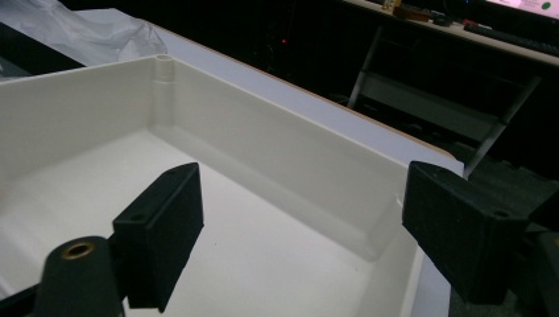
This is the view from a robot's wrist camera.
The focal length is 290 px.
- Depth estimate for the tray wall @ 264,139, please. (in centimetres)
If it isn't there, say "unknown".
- 28.1 cm
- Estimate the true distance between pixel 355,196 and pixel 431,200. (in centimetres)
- 17.2 cm
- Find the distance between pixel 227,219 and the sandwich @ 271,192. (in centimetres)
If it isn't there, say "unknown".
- unknown
